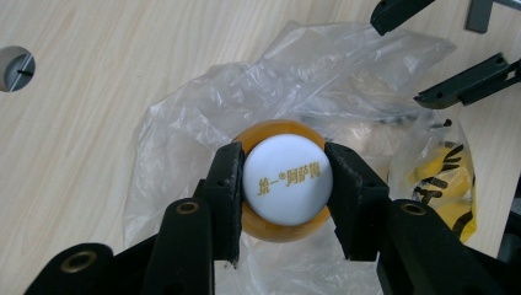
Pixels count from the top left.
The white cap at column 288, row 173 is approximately 3.0 cm in width.
